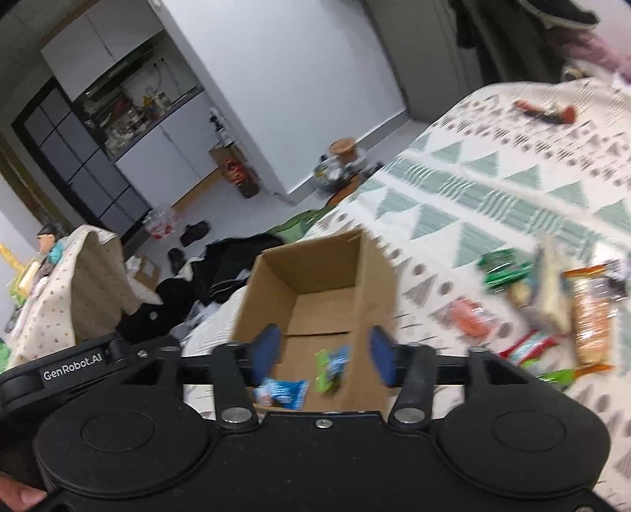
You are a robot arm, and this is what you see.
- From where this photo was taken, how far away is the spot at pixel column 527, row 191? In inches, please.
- 13.8 in
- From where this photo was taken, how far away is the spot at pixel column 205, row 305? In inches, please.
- 40.8 in
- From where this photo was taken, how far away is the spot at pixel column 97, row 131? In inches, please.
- 75.1 in
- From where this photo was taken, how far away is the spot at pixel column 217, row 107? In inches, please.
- 49.9 in
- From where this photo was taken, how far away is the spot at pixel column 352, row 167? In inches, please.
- 53.9 in
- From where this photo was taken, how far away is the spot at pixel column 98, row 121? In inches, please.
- 73.2 in
